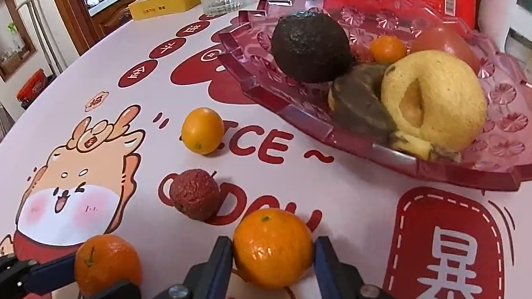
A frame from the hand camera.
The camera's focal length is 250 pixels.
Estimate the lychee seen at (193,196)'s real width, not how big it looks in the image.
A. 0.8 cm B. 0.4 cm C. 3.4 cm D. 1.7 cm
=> C
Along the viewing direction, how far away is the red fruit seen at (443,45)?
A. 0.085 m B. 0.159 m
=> B
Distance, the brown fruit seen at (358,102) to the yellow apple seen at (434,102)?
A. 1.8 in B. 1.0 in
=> A
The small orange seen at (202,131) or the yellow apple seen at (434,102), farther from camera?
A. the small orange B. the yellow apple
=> A
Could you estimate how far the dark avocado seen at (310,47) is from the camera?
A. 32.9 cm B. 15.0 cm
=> B
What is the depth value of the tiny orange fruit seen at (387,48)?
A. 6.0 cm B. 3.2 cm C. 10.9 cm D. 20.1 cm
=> D
